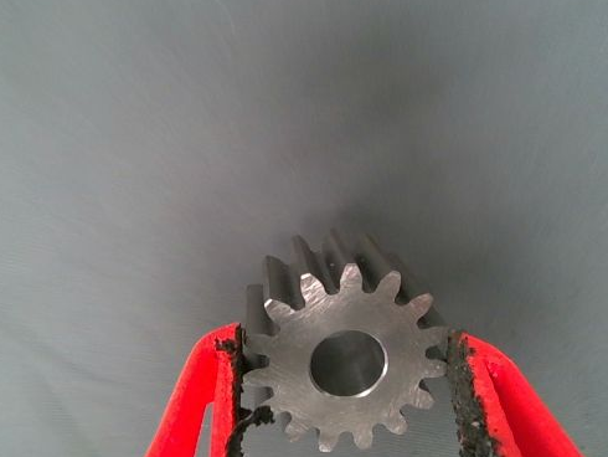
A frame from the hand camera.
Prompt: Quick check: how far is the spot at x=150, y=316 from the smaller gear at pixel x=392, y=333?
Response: Approx. 0.083 m.

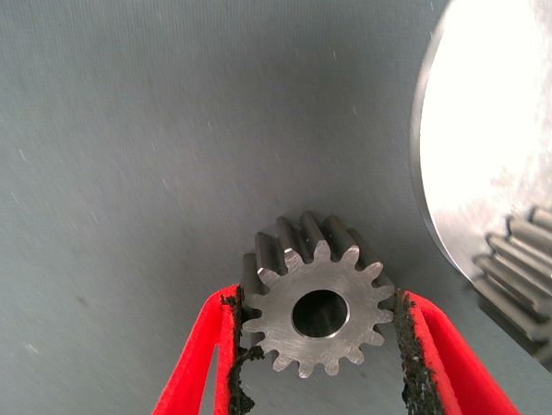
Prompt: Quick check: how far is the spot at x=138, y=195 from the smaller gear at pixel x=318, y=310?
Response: Approx. 0.065 m.

